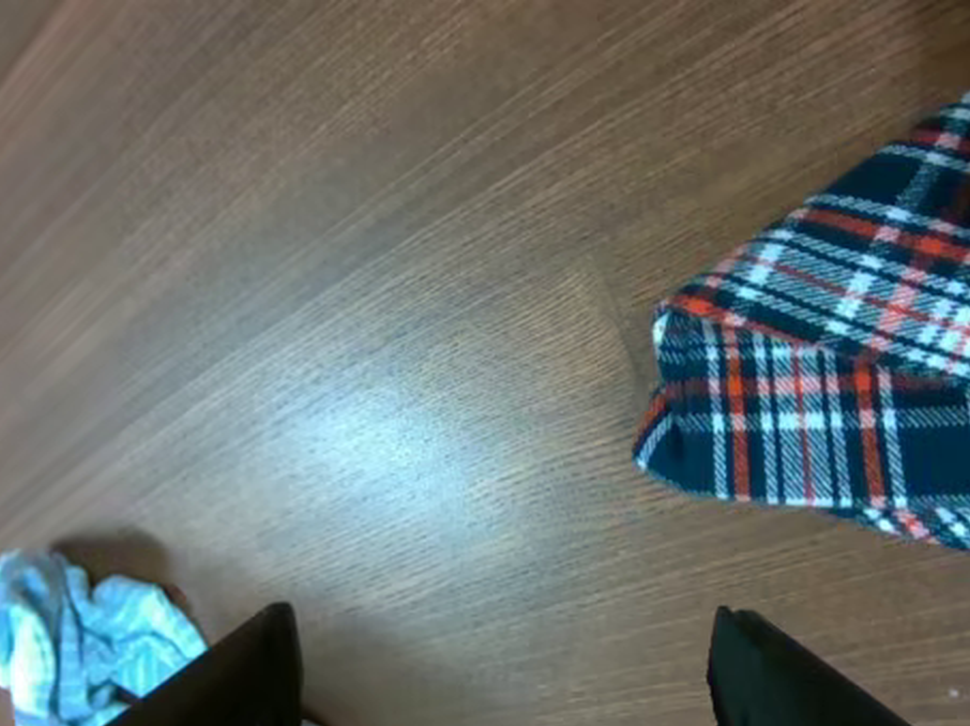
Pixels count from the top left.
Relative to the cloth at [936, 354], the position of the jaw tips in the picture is lower.
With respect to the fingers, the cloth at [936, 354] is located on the right.
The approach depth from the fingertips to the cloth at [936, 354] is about 11.1 centimetres.
